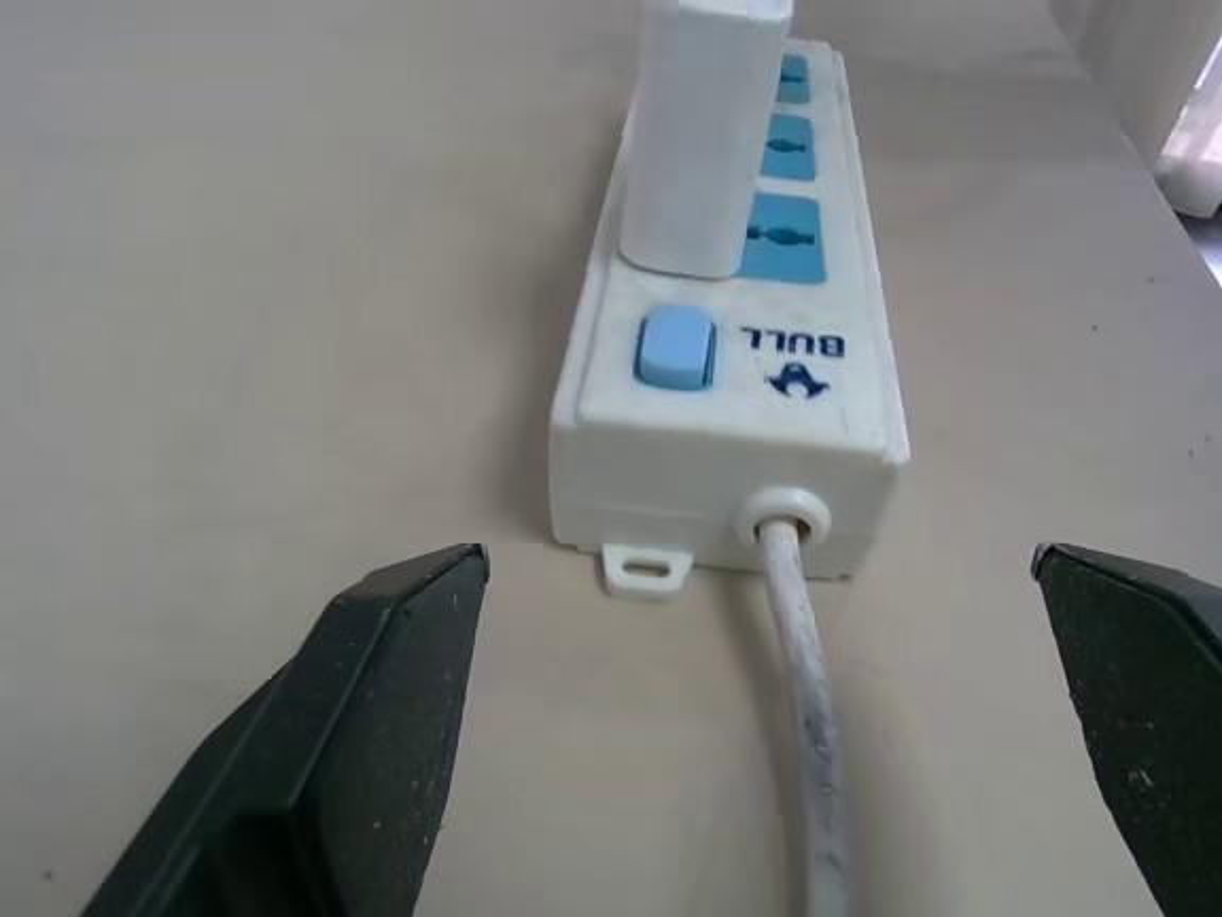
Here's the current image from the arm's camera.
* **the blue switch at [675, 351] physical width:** 0.5 in
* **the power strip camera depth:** 5.2 in
